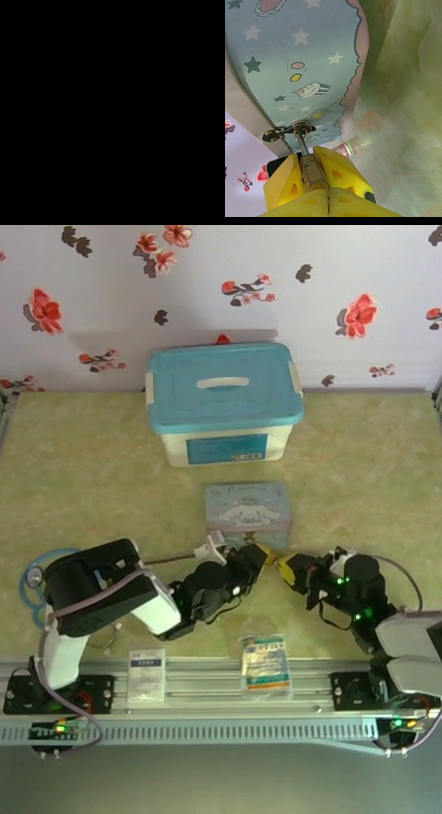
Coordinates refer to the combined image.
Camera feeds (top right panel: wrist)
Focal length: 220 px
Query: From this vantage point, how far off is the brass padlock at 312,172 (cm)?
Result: 10.4 centimeters.
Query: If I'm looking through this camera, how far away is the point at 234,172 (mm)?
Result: 800 millimeters.
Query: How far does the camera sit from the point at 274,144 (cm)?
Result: 17.3 centimeters.
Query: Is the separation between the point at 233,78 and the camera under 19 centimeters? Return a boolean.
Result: True
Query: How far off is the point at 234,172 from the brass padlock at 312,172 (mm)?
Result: 811 millimeters.
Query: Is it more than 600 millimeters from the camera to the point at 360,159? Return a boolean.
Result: False
